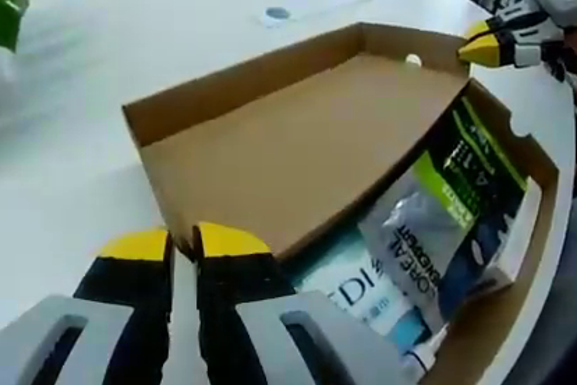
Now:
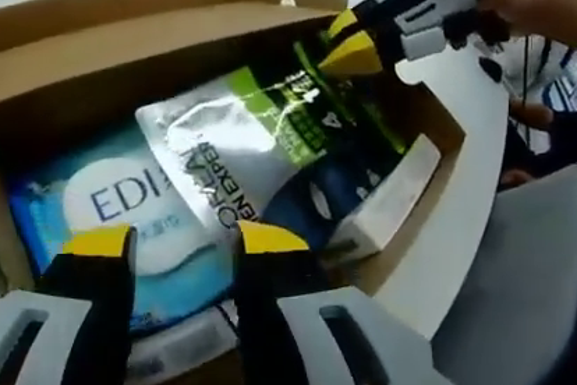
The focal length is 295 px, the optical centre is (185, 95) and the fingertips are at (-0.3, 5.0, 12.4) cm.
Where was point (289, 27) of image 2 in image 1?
[445, 109]
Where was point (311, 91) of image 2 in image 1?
[467, 157]
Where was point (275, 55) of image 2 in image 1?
[443, 135]
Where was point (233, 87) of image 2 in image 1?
[419, 177]
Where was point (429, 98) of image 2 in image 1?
[535, 147]
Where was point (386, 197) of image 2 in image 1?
[515, 235]
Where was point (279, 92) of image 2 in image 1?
[448, 169]
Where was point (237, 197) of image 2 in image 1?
[429, 267]
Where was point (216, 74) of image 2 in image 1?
[403, 167]
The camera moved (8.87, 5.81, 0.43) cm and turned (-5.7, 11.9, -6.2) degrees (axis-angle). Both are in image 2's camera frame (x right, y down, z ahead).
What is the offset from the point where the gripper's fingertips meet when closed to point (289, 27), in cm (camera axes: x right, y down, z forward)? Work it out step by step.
In image 1: (445, 109)
Lens distortion: too large to triangulate
Depth by eye ≈ 19.8 cm
Right of the camera ≈ 7.4 cm
Down from the camera ≈ -4.9 cm
From the fingertips = (right, down, depth) − fingertips = (7.4, -4.9, 19.8) − (-0.3, 5.0, 12.4) = (7.7, -9.9, 7.4) cm
Between the fingers? no
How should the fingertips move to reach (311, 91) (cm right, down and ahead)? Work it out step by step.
In image 1: (467, 157)
Lens distortion: too large to triangulate
Depth by eye ≈ 18.7 cm
Right of the camera ≈ 8.5 cm
Down from the camera ≈ -0.3 cm
From the fingertips = (right, down, depth) − fingertips = (8.5, -0.3, 18.7) − (-0.3, 5.0, 12.4) = (8.8, -5.3, 6.3) cm
Between the fingers? no
